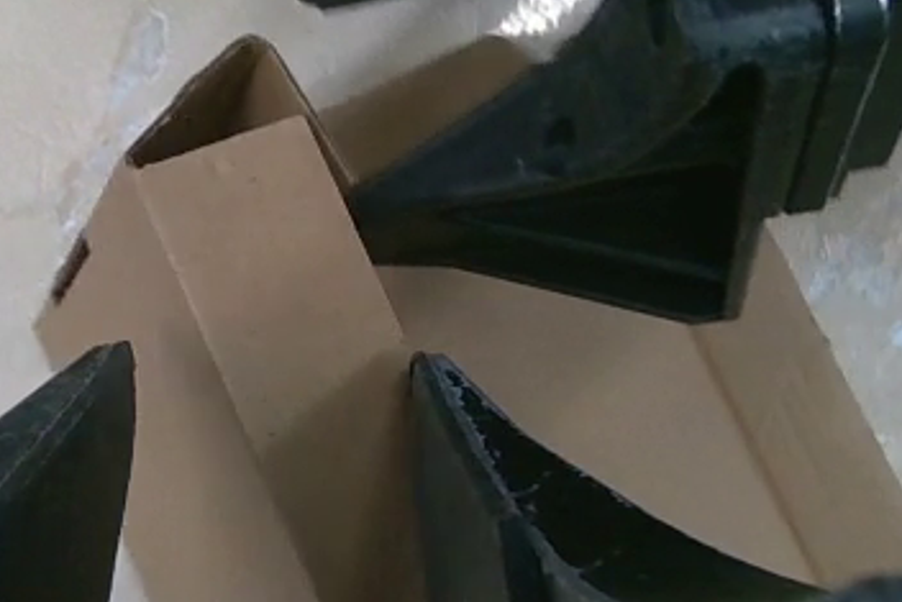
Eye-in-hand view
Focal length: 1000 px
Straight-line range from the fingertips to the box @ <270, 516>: 2.1 cm.
